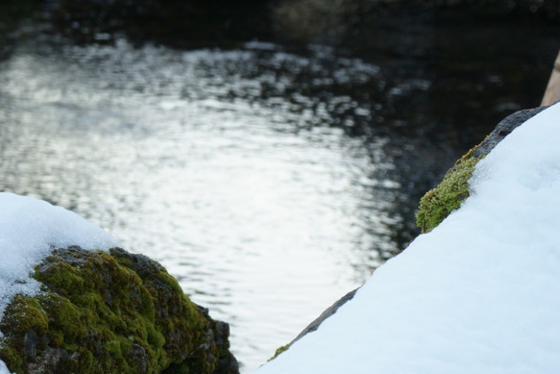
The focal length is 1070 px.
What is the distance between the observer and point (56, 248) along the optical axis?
325 centimetres

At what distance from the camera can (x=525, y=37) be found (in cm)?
1041

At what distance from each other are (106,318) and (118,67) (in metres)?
5.40

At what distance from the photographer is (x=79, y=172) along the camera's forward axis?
612 cm

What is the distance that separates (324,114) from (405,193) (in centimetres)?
158

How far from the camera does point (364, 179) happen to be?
6.40 metres

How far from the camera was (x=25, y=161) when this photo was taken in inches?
246

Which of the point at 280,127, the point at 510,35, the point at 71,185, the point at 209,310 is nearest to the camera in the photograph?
the point at 209,310

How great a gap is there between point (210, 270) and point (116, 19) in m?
5.59

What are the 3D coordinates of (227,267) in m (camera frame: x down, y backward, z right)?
(0.38, -5.08, -0.25)

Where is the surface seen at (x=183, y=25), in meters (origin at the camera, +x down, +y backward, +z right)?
(-1.53, -10.06, -0.91)

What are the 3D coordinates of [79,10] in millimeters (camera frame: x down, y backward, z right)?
(-1741, -10431, -1979)

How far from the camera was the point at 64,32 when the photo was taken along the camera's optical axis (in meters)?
9.49

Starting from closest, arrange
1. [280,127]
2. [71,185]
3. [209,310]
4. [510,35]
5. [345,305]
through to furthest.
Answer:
[345,305], [209,310], [71,185], [280,127], [510,35]

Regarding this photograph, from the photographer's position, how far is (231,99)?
7837mm

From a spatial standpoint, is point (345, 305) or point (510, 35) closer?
point (345, 305)

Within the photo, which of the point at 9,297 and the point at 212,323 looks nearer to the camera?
the point at 9,297

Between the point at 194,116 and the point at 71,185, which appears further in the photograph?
the point at 194,116

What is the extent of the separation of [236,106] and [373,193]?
72.8 inches

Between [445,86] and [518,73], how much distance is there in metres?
0.84

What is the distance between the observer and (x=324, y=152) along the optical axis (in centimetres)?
685

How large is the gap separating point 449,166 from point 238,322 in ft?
7.99

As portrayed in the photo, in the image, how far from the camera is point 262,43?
956 centimetres
